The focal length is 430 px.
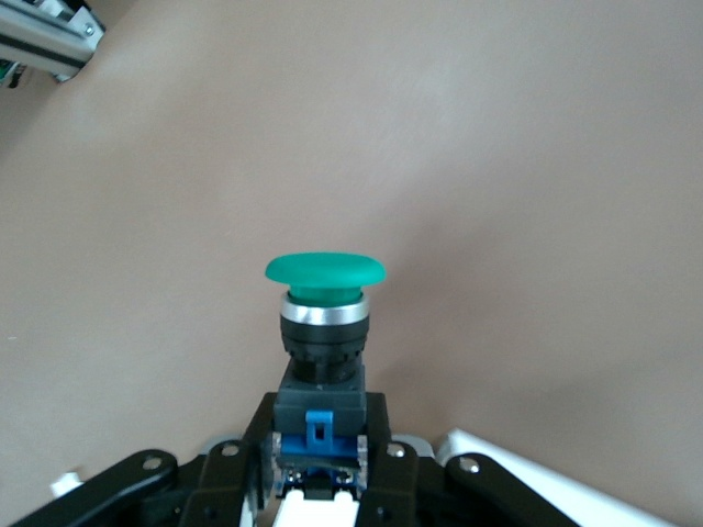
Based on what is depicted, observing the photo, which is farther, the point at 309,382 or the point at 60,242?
the point at 60,242

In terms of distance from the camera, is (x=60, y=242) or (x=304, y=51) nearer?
(x=304, y=51)

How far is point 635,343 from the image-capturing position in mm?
438

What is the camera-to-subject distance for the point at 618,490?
476 millimetres

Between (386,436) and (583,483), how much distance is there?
47.7cm

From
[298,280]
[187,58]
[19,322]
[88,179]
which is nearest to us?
[298,280]

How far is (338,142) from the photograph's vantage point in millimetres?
433

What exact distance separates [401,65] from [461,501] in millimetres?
398

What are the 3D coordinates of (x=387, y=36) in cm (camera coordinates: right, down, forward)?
(3.2, -22.0, 40.6)

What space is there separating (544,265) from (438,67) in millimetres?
223

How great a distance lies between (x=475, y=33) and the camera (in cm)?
39.6

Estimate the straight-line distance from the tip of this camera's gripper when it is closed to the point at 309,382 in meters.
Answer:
0.036

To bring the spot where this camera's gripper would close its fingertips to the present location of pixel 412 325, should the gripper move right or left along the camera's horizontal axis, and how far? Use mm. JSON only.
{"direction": "right", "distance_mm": 74}

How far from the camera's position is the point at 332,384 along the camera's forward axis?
0.135m

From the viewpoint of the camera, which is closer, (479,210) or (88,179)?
(479,210)

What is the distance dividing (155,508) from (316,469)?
5.1 cm

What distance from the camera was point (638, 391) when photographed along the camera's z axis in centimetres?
44.8

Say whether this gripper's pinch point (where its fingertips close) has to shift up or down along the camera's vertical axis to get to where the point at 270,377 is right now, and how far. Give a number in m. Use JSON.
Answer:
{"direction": "down", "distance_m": 0.073}

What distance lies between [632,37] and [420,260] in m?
0.279

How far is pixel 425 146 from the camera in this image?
1.389 ft

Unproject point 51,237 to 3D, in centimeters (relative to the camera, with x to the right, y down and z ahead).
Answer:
(-36.0, -3.3, 50.0)

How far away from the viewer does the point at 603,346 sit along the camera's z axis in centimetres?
44.3

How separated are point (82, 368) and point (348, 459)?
1.743 feet

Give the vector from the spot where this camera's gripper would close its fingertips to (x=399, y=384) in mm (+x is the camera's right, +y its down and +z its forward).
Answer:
(62, 76, 319)

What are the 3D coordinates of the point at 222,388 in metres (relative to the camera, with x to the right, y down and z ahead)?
(-0.160, 0.149, 0.513)

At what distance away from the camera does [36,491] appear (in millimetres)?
587

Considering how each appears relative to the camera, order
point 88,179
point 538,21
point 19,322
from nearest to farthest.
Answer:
point 538,21 → point 88,179 → point 19,322
